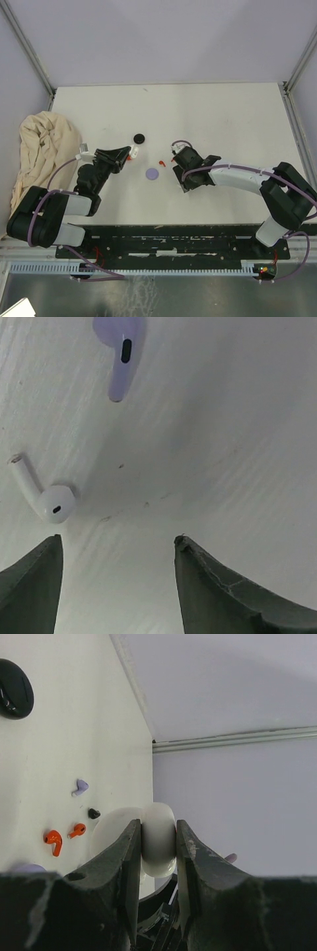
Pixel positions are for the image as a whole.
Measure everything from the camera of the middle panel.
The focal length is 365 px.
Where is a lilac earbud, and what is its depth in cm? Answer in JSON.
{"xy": [118, 347], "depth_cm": 12.1}
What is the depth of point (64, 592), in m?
0.18
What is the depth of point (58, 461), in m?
0.15
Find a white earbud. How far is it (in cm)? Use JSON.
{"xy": [48, 497], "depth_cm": 15.4}
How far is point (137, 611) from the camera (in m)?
0.18
